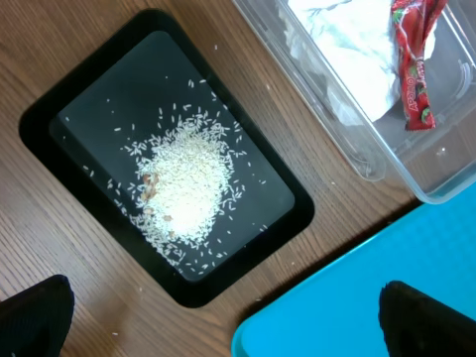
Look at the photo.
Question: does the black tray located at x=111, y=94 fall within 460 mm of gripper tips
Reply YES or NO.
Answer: YES.

